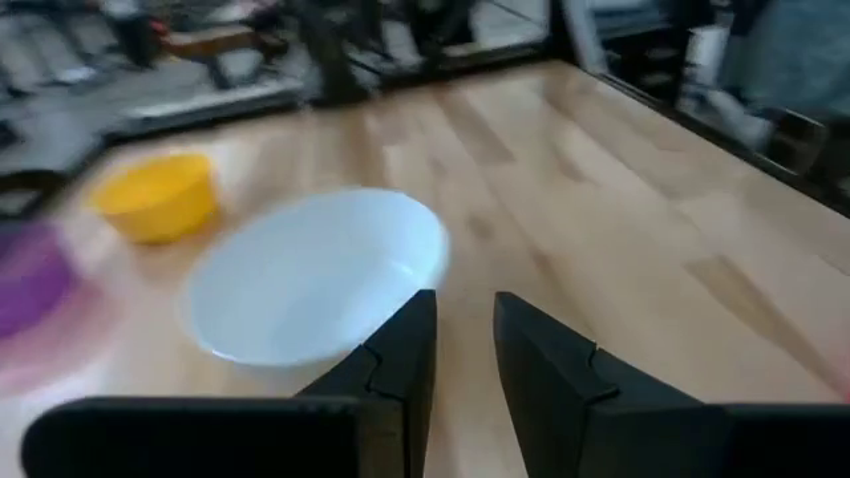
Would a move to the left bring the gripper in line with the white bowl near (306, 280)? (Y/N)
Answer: Y
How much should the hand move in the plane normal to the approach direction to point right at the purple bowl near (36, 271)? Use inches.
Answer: Move 12.7 in to the left and 3.2 in down.
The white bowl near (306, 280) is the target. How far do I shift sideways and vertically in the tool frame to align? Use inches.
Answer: The in-plane displacement from the gripper axis to the white bowl near (306, 280) amounts to 4.1 in to the left and 3.2 in down.
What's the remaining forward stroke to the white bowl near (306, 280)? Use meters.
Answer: Roughly 0.199 m ahead of the tips.
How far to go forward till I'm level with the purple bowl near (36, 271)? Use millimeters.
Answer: 211 mm from the fingertips.
